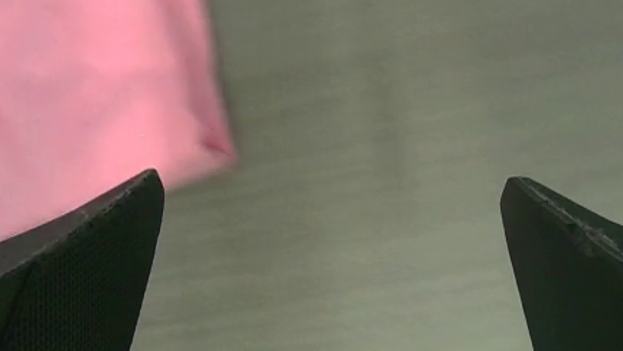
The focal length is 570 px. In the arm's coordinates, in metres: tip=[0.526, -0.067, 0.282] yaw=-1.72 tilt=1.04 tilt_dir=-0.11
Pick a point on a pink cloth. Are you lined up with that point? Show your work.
Pink cloth: pixel (52, 58)
Spot straight below the gripper: (367, 201)
Offset right in the picture: about -0.223 m
Offset up in the picture: about 0.101 m
Picture right, in the arm's axes = (cos(yaw), sin(yaw)) = (cos(-1.72), sin(-1.72)) = (-0.149, -0.989)
Picture up, in the arm's axes = (-sin(yaw), cos(yaw)) = (0.989, -0.149)
Move = offset right * picture right + offset up * picture up = -0.223 * (-0.149, -0.989) + 0.101 * (0.989, -0.149) = (0.133, 0.205) m
Goal = tip + move = (0.526, -0.067) + (0.133, 0.205) = (0.659, 0.138) m
Distance to move = sqrt(0.133^2 + 0.205^2) = 0.244 m
Lined up (within 0.02 m)? 0.244 >= 0.02, so no
